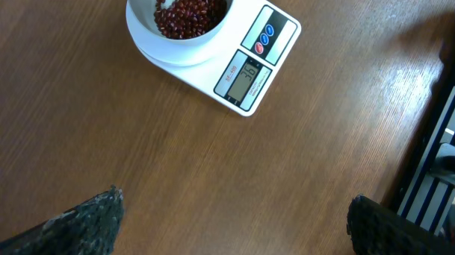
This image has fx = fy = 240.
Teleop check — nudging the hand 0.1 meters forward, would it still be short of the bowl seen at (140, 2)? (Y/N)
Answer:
Y
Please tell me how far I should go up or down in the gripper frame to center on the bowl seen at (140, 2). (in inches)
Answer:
It's 2.9 inches up.
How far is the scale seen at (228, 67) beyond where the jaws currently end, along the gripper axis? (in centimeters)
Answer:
Approximately 25.3 centimeters.
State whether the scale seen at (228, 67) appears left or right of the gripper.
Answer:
Pretty sure it's left.
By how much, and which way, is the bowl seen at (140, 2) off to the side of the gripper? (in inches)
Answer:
From here, 4.7 inches left.
